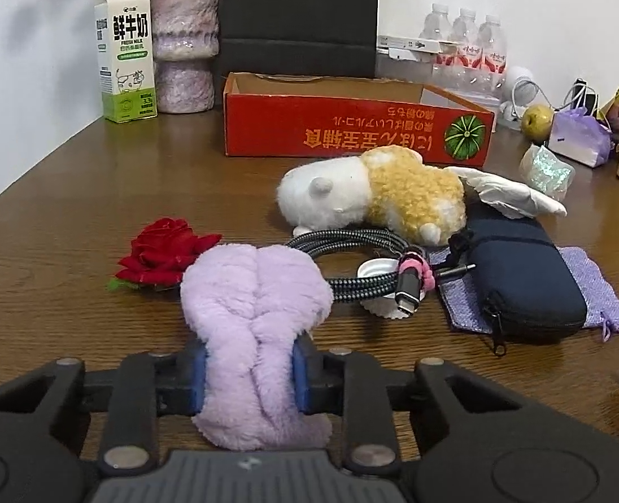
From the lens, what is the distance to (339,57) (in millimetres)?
627

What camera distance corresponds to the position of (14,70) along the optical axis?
0.643 metres

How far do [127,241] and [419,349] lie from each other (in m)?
0.206

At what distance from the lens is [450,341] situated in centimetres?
21.4

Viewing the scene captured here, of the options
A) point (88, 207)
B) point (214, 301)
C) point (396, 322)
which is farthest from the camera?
point (88, 207)

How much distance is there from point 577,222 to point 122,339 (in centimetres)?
42.1

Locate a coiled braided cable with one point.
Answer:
(355,261)

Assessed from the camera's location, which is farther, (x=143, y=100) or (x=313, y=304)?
(x=143, y=100)

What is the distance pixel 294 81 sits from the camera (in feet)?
2.040

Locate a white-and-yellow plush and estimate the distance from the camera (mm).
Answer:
(372, 199), 291 mm

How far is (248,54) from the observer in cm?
61.4

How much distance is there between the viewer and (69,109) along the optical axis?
2.318ft

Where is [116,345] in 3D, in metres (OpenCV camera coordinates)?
(-0.095, 0.048, 0.191)

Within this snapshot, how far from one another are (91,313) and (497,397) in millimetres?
203

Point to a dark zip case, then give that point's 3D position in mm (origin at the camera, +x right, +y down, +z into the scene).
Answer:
(519, 284), at (119, 19, 216)

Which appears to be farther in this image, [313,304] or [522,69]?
[522,69]

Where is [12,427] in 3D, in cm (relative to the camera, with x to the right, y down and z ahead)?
(-5.1, 3.2, 5.6)

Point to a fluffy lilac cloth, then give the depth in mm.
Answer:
(259, 306), 140 mm

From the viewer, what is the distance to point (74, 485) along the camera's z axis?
0.047 m

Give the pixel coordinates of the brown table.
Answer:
(39,250)

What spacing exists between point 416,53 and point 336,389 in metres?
0.664

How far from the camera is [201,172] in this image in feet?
1.334

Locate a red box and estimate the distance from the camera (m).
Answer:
(355, 131), 0.452 m
